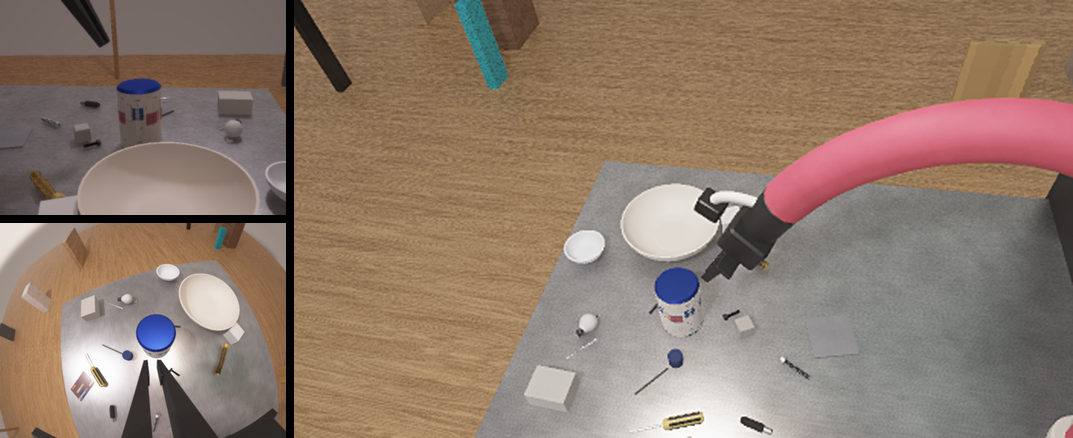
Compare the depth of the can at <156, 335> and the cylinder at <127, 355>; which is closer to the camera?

The can

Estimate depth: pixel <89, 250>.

1940 millimetres

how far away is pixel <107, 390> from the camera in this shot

286 millimetres

